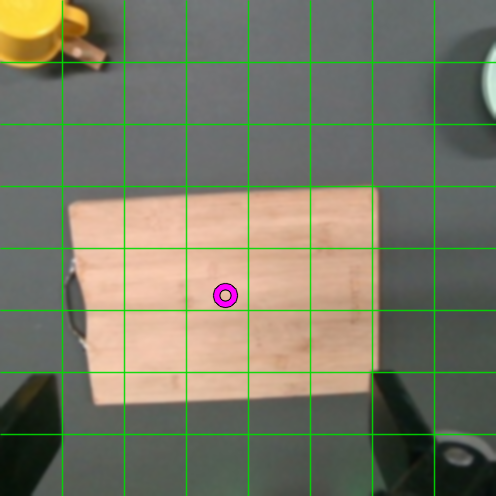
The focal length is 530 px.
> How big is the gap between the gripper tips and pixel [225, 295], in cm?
42.4
